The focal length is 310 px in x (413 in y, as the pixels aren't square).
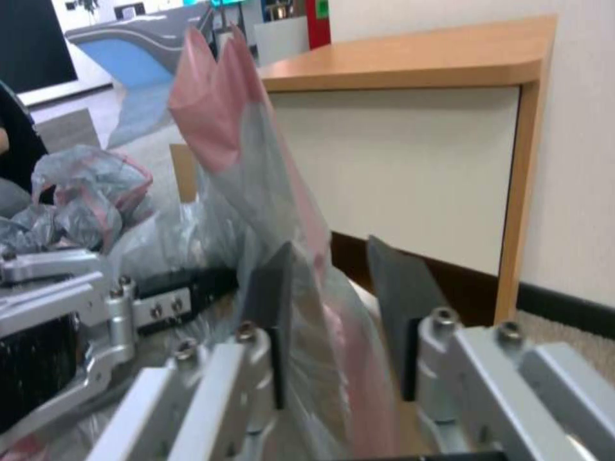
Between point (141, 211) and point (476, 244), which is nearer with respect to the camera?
point (476, 244)

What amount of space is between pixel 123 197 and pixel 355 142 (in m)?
1.196

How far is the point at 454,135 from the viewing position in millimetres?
322

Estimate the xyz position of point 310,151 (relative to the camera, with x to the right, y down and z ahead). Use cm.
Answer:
(0.4, -8.4, 44.3)

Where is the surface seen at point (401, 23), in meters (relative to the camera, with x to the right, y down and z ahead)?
(0.193, -0.318, 0.639)

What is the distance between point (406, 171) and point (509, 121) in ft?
0.370

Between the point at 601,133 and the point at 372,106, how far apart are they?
0.459 m

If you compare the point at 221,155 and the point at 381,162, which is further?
the point at 381,162

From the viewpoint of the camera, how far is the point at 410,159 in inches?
14.32

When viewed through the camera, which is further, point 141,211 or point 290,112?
point 141,211

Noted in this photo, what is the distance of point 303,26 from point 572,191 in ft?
2.682

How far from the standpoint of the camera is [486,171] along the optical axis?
317mm

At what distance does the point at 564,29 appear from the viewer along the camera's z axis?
1.672 ft

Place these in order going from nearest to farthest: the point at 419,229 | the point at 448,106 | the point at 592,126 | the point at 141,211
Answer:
the point at 448,106 → the point at 419,229 → the point at 592,126 → the point at 141,211

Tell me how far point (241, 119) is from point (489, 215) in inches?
11.53

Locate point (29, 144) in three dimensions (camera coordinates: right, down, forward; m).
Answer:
(-0.615, -0.142, 0.692)

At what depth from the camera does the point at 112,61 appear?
5013 millimetres

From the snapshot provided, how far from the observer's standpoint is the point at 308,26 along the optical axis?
931mm

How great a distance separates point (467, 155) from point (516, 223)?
0.070m

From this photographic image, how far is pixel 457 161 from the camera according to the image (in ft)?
1.086

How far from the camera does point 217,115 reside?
0.464 feet

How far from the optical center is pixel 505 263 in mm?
334

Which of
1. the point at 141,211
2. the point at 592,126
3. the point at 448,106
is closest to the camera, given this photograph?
the point at 448,106
